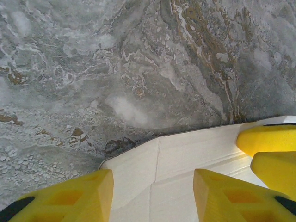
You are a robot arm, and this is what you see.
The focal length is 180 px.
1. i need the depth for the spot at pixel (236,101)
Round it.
roughly 18 centimeters
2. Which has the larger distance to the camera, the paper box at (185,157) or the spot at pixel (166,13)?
the paper box at (185,157)
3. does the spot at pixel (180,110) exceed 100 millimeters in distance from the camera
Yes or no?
yes
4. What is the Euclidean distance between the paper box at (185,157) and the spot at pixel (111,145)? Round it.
roughly 6 centimeters
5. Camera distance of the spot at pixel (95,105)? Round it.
roughly 11 centimeters
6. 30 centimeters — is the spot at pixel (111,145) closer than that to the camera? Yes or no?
yes
